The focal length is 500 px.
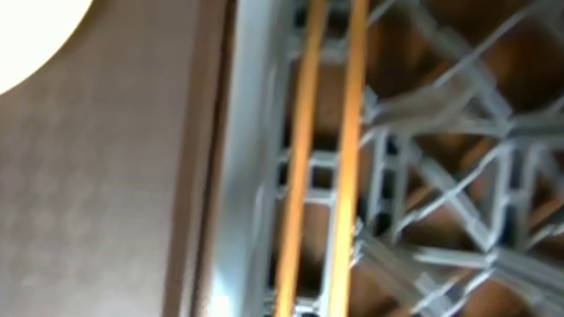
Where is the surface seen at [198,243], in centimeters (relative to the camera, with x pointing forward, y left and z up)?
(22.4, 3.8, -3.9)

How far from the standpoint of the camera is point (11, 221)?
0.223 metres

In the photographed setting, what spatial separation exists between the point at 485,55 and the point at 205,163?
0.417ft

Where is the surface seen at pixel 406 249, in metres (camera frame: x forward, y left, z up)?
(0.218, -0.051, -0.039)

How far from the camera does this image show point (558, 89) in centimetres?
22.6

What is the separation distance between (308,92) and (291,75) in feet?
0.033

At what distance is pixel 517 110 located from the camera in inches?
8.93

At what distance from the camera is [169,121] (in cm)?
22.5

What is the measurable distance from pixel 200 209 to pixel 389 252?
0.271 feet

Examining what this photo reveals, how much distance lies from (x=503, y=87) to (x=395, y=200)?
0.066 meters

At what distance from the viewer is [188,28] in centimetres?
22.5

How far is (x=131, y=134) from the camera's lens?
8.85 inches

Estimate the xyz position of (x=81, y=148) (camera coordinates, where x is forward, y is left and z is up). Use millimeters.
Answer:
(224, 95, 5)

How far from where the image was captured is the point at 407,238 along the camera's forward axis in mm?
222

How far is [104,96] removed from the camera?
0.735 feet

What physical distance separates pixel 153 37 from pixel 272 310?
13.3 cm

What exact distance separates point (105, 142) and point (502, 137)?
170mm

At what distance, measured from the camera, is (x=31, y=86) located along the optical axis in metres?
0.223
